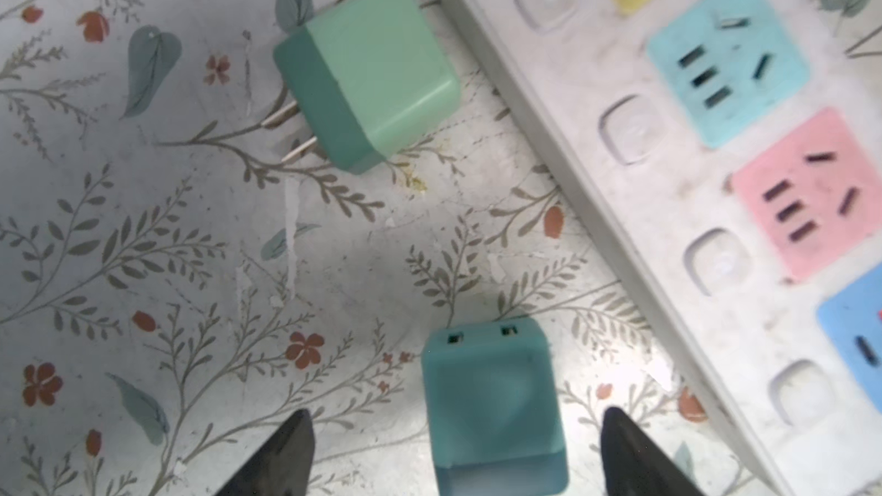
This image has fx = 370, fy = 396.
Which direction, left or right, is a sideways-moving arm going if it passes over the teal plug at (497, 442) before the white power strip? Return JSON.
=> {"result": "right"}
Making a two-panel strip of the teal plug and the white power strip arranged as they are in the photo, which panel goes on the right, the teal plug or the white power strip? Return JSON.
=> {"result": "the white power strip"}
